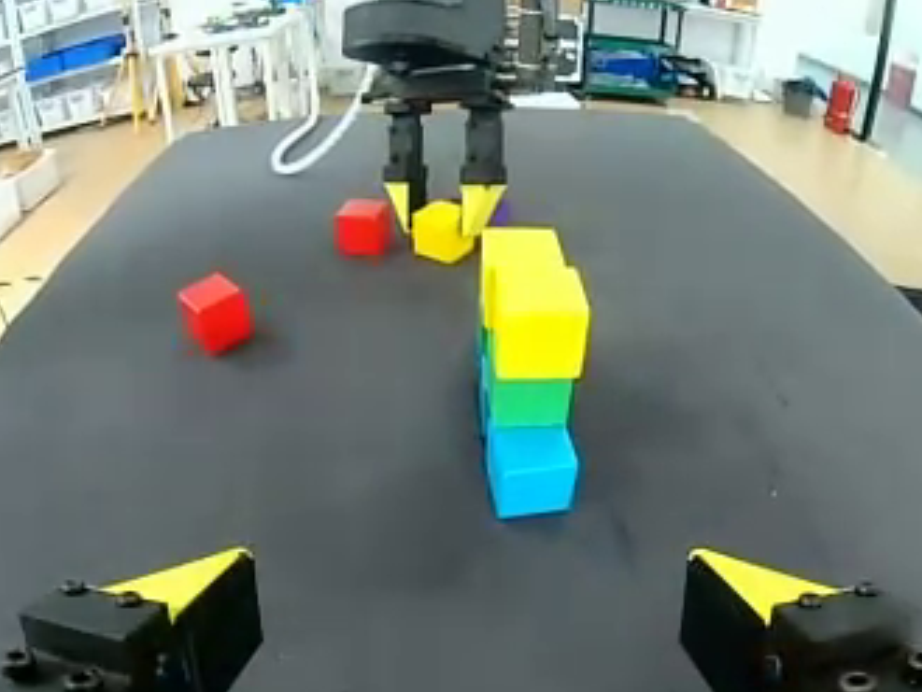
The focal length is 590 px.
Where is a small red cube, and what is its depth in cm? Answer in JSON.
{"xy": [214, 309], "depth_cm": 30.1}
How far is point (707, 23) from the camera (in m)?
4.10
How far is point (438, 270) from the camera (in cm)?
38.4
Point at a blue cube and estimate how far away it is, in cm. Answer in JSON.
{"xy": [533, 463], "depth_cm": 21.9}
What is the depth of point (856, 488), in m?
0.24
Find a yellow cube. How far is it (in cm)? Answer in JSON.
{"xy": [539, 315], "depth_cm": 19.4}
